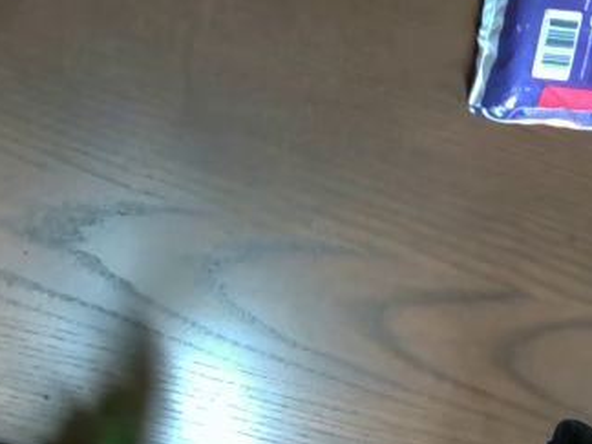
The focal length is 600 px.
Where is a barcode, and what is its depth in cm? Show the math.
Pixel: (563, 21)
Endpoints: (550, 79), (564, 11)
Apparent size = sqrt((564 - 550)^2 + (79 - 11)^2) = 69 px
True size: about 3.3 cm
Depth = focal length * true size / apparent size = 600 * 3.3 / 69 = 28.7 cm
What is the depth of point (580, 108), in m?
0.30
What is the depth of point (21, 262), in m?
0.36
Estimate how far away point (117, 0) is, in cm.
32.8
